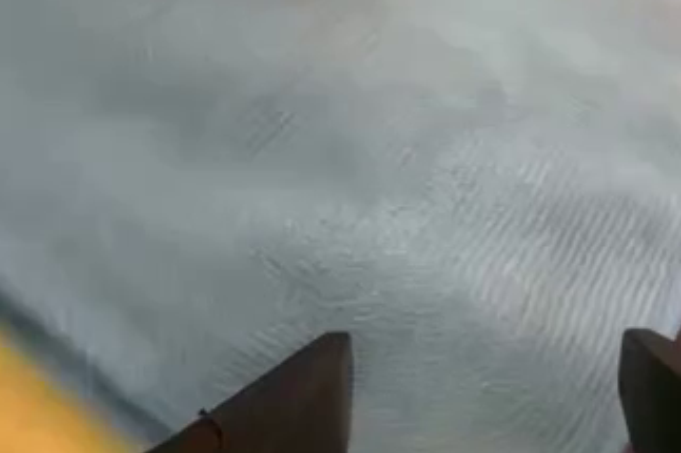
**How long is a straight line from the fingertips to the turquoise towel at x=372, y=133? Use a full sentence.**
Measured from the fingertips, the turquoise towel at x=372, y=133 is 5.3 cm away.

